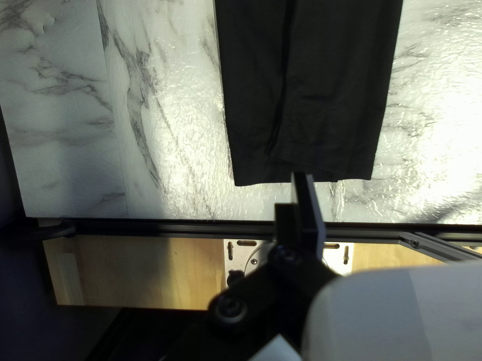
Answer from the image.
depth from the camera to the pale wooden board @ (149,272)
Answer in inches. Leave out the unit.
22.6
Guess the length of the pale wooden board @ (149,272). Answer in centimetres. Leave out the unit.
28.0
